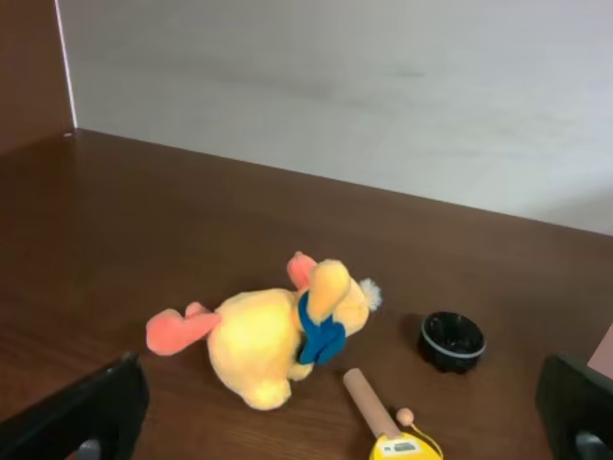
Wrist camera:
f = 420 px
| range delta point (104, 28) minus point (522, 119) (cm) | 11.1 |
| range to point (537, 214) (cm) | 57.3 |
| point (530, 51) range from camera (cm) | 48.9 |
| depth reading for point (519, 436) (cm) | 27.4 |
| point (604, 263) distance to camera (cm) | 48.6 |
| estimated depth of point (591, 418) (cm) | 7.1 |
